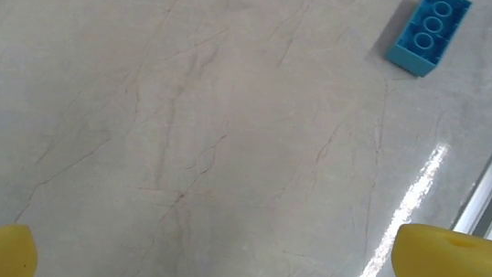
In the end effector's own frame, reaching the legos seen at column 428, row 29 takes a move of 0.156 meters to the right, 0.011 meters up and 0.185 meters forward.
